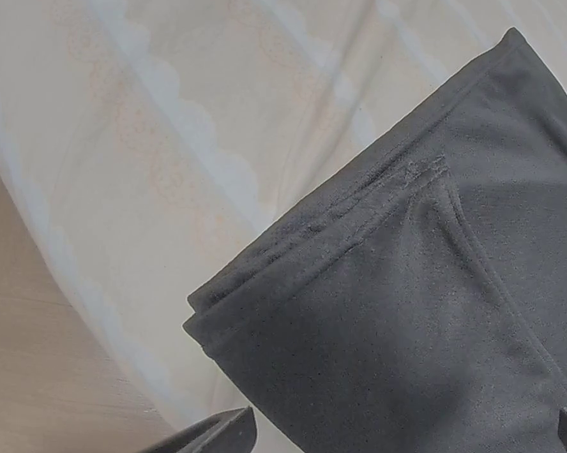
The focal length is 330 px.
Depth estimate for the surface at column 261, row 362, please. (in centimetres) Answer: Estimated at 12.0 cm.
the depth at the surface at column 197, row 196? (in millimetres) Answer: The surface at column 197, row 196 sits about 139 mm away.
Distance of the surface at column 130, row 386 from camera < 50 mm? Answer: nope
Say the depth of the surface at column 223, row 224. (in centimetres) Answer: 13.8 cm, roughly.
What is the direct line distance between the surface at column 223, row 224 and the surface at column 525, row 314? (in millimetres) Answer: That's roughly 160 mm.
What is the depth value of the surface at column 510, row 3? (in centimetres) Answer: Estimated at 23.5 cm.
